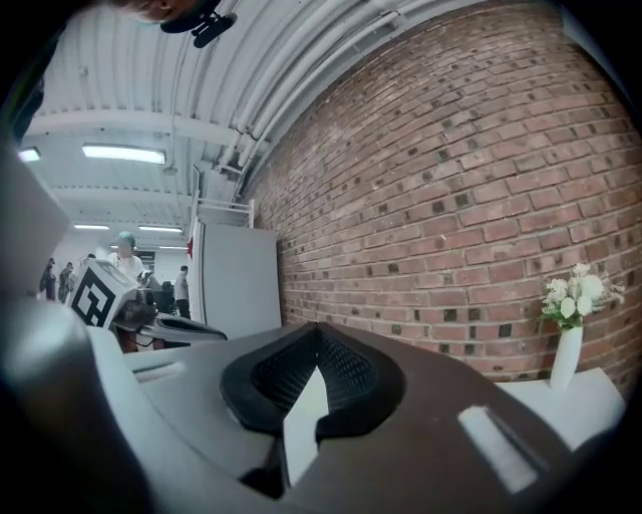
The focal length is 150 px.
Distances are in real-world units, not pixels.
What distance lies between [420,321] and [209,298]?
1000 mm

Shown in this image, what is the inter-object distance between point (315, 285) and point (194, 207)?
4.207 ft

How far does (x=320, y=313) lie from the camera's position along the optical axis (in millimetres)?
809

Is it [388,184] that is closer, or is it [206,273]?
[388,184]

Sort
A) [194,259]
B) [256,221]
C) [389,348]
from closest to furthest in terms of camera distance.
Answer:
[389,348]
[194,259]
[256,221]

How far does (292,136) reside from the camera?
113.8 centimetres

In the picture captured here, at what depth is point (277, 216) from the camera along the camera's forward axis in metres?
1.23

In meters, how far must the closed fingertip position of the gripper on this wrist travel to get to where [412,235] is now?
0.51

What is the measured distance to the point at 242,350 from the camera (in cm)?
6.0

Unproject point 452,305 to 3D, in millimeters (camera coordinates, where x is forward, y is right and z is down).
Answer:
(372, 410, 166)

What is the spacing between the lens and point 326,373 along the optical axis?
8.4 cm

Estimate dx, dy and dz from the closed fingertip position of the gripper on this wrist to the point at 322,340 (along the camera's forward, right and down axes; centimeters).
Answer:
(-1.2, 0.7, 0.7)

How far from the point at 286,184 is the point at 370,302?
105.4cm

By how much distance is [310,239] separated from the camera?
89.0 centimetres

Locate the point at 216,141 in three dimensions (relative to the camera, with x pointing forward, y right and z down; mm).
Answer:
(1271, -1193, -1261)

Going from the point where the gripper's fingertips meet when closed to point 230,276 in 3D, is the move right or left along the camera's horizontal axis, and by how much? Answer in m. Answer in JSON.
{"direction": "left", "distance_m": 0.535}

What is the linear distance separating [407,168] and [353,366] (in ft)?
2.11

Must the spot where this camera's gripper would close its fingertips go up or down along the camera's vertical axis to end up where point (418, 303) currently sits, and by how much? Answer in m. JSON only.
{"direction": "down", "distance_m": 0.122}

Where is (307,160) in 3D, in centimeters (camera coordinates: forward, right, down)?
(94.8, -9.9, -63.8)

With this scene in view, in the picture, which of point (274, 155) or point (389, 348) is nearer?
point (389, 348)

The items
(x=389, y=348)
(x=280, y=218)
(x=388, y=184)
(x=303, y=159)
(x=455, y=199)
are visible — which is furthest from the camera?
(x=280, y=218)

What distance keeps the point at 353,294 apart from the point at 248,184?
7.276 ft

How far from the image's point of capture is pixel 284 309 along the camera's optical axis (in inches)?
43.27

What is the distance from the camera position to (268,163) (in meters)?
1.49

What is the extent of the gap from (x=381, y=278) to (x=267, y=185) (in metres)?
1.43

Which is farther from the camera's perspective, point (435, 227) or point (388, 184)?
point (388, 184)

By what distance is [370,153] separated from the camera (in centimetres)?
59.8
